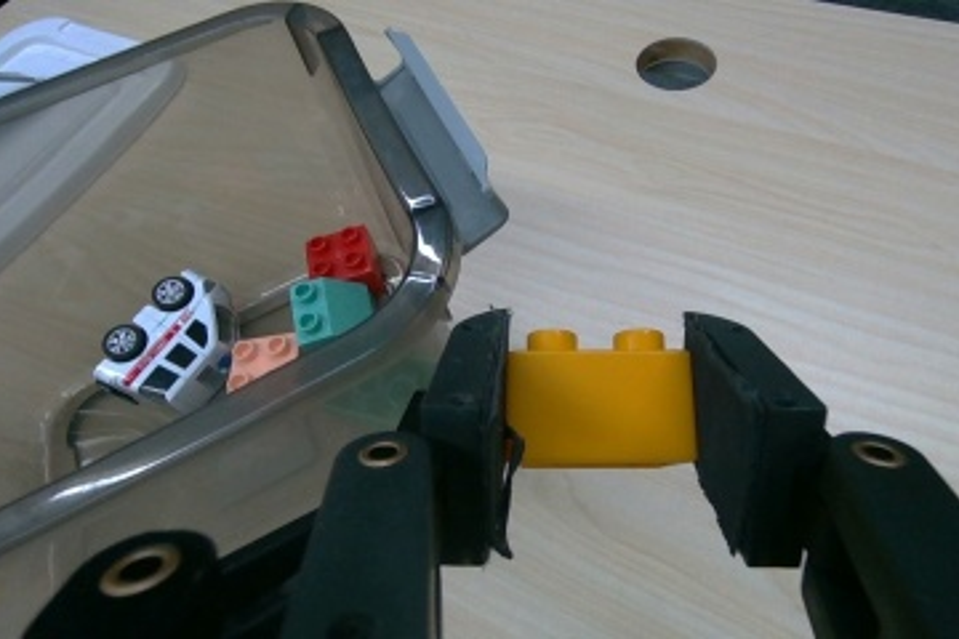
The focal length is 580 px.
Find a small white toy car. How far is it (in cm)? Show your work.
Location: (166, 352)
Endpoints: (154, 398), (185, 274)
Span in the image = sqrt((185 - 154)^2 + (398 - 274)^2) = 128 px
Actual span ≈ 5.6 cm
Distance = focal length * actual span / span in the image = 580 * 5.6 / 128 = 25.4 cm
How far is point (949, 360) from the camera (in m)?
0.256
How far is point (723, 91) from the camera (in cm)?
34.9
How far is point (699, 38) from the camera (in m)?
0.374
